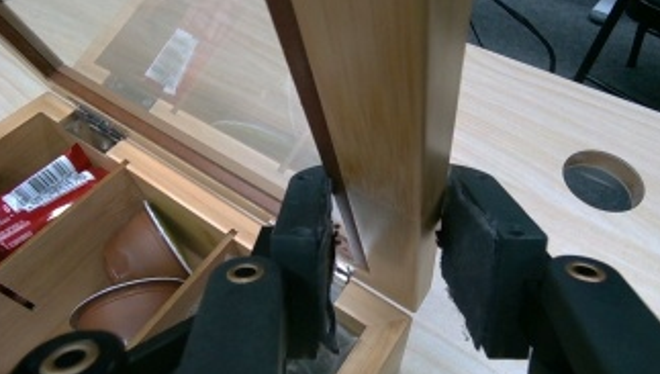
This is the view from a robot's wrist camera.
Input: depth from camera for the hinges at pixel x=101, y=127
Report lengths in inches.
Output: I'd say 9.0 in.
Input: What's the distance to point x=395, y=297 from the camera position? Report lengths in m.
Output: The depth is 0.160 m.
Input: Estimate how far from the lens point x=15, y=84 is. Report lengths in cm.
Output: That's 36.9 cm.
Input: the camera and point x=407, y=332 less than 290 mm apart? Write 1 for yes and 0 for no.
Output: 1
